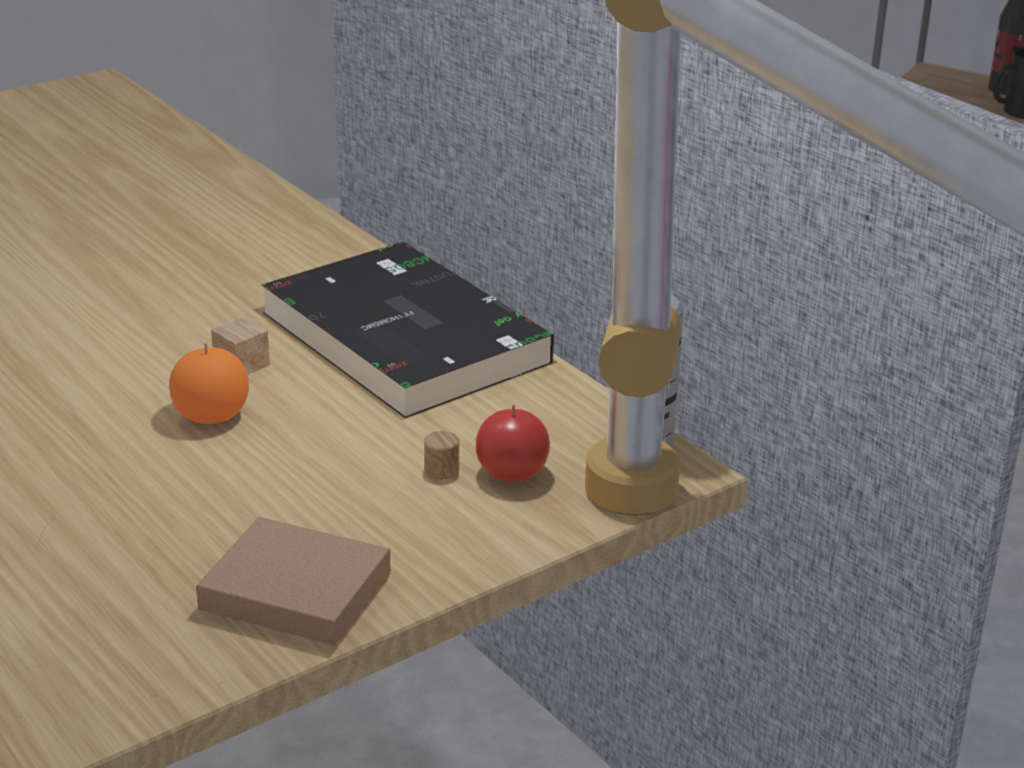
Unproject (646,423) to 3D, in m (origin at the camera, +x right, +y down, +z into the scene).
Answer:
(0.105, 0.031, 1.328)

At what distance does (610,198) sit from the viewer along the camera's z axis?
2011 mm

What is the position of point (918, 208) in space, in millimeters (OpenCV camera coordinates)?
(388, -168, 1626)

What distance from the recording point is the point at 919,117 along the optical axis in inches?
41.85

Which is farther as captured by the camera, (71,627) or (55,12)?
(55,12)

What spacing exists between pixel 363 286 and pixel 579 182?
1.654 feet

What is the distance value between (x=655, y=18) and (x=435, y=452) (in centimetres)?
41.2

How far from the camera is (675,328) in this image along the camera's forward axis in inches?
51.67

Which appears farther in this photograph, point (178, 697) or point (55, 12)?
point (55, 12)

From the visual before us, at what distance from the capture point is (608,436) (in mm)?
1351

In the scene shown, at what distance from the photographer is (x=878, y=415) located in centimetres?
175.3

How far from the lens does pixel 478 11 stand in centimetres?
211.7

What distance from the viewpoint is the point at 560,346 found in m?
2.188

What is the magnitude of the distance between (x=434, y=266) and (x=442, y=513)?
1.249ft

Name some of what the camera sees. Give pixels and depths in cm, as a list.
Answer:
- box [294, 580]: 123.7 cm
- cylinder [441, 454]: 138.2 cm

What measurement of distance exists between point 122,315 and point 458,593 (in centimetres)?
54.4

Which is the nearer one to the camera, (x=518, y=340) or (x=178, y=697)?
(x=178, y=697)

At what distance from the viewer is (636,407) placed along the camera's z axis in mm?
1319
